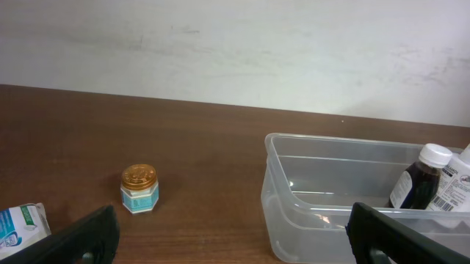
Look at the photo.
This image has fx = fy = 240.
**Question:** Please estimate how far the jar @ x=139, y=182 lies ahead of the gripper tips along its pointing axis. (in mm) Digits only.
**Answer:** 151

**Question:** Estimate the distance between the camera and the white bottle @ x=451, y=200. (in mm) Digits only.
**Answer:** 326

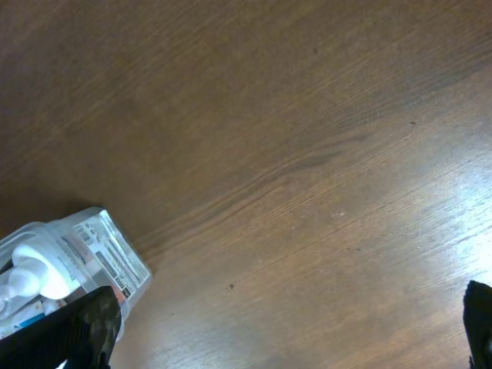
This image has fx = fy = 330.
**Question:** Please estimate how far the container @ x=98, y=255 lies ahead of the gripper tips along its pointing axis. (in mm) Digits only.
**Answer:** 201

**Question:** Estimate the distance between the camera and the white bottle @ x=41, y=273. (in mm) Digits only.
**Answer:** 286

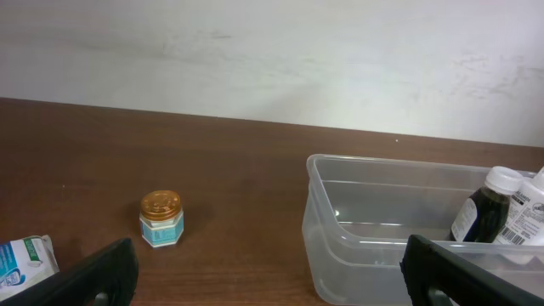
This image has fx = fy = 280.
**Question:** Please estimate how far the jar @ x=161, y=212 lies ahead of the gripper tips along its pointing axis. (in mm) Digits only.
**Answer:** 150

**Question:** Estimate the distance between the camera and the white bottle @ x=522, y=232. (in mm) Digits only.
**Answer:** 325

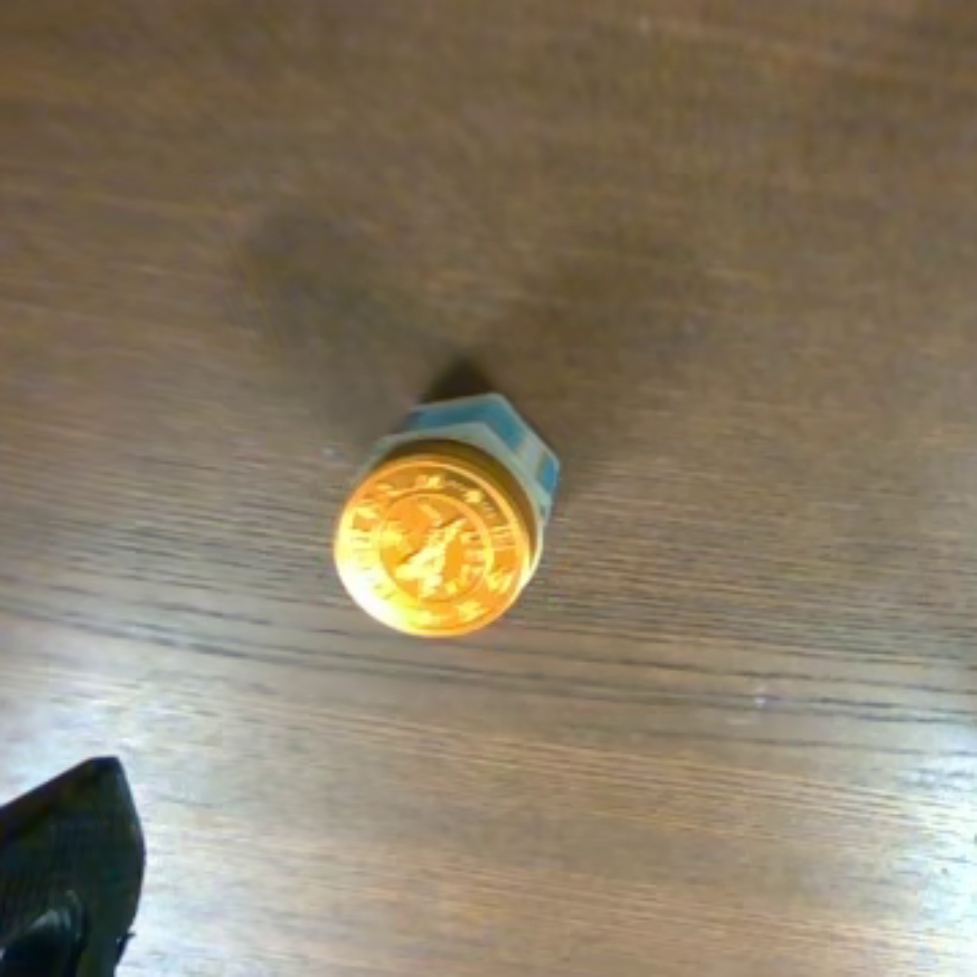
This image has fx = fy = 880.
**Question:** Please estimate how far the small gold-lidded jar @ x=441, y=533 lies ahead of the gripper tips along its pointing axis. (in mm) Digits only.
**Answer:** 78

